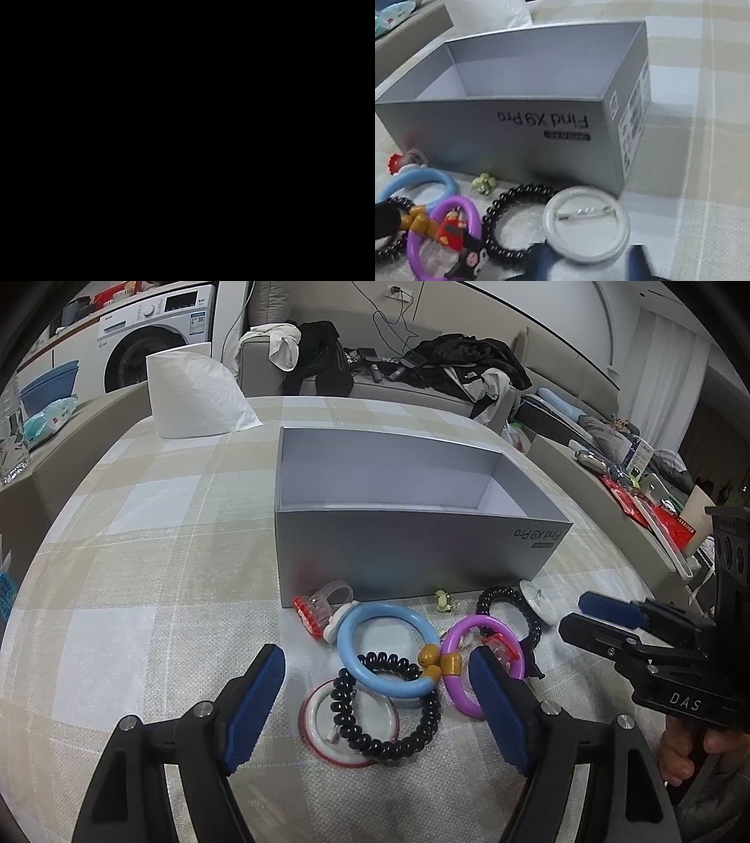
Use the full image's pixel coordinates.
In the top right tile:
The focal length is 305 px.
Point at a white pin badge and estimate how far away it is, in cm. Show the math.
Location: (586, 226)
Endpoints: (542, 226), (630, 226)
Apparent span = 630 - 542 = 88 px
True span ≈ 4.3 cm
Depth = focal length · true span / apparent span = 305 · 4.3 / 88 = 14.9 cm
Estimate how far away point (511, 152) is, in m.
0.162
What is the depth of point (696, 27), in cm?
31.4
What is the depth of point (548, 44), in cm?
21.1
